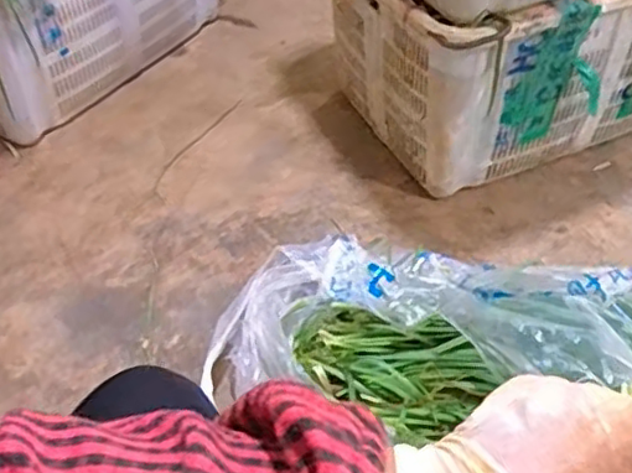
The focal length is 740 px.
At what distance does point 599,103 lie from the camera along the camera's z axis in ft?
4.225

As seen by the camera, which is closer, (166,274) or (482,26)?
(482,26)

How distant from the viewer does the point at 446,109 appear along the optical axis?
1.151 m

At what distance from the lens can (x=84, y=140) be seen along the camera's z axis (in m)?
1.474

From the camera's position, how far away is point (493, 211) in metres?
1.317

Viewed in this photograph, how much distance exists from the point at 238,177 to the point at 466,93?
476 millimetres

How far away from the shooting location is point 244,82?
1581 mm

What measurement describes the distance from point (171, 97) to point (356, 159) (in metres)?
0.440

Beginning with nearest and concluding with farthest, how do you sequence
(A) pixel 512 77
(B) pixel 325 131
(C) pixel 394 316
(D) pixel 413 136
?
(C) pixel 394 316 → (A) pixel 512 77 → (D) pixel 413 136 → (B) pixel 325 131

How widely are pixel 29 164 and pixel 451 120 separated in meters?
0.820

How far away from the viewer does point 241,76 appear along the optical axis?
1.589 metres

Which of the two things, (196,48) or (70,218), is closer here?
(70,218)

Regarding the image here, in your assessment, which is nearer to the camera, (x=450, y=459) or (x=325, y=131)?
(x=450, y=459)

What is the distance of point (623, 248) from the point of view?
125.6 centimetres

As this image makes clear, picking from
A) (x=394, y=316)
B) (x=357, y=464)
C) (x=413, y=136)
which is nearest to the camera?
(x=357, y=464)

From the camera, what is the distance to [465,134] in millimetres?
1197

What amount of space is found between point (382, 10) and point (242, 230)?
0.441 m

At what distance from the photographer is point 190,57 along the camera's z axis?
1.648 meters

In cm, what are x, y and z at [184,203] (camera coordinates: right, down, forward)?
(-23.9, -6.1, 133.3)

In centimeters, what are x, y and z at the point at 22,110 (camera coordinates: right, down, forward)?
(-57.1, -24.6, 142.1)

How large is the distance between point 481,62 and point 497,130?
17.6cm

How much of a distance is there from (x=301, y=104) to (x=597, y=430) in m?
1.337

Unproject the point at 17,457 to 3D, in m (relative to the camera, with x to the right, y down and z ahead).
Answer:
(-0.106, 0.078, 0.264)
